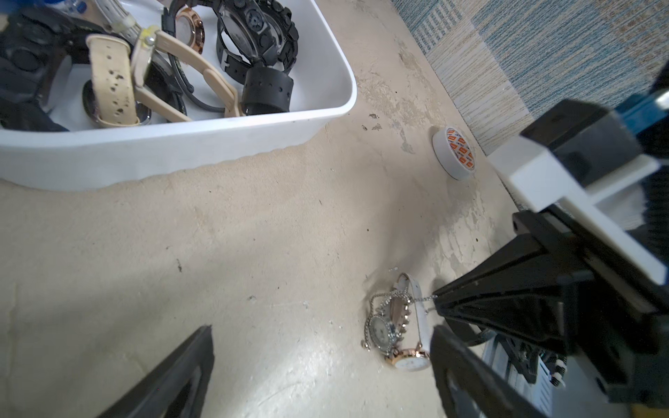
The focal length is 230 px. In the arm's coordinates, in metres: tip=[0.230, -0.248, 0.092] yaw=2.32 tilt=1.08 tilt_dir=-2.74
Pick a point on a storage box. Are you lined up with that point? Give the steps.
Storage box: pixel (89, 157)
Going straight down, the gripper lands at: (262, 337)
Offset right in the image ≈ -0.097 m
Offset up in the image ≈ 0.057 m
Image right, in the arm's axes = (cos(yaw), sin(yaw)) = (cos(2.32), sin(2.32)) = (-0.681, 0.732)
Image up, in the arm's axes = (-sin(yaw), cos(yaw)) = (-0.732, -0.681)
Move = offset right × image right + offset up × image up = -0.097 × (-0.681, 0.732) + 0.057 × (-0.732, -0.681) = (0.024, -0.110) m
New position = tip + move = (0.230, -0.248) + (0.024, -0.110) = (0.254, -0.358) m
Length of the move = √(0.024² + (-0.110)²) = 0.113 m
Lined up (within 0.02 m)? 0.113 ≥ 0.02, so no
